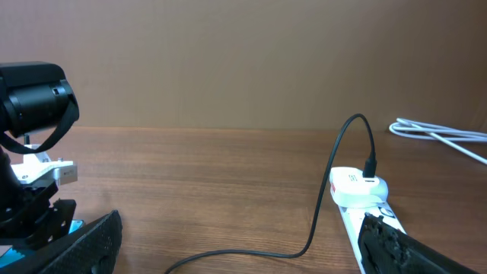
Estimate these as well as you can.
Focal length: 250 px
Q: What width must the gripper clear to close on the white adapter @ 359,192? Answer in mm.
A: 73 mm.
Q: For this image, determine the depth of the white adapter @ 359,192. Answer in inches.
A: 12.8 in.
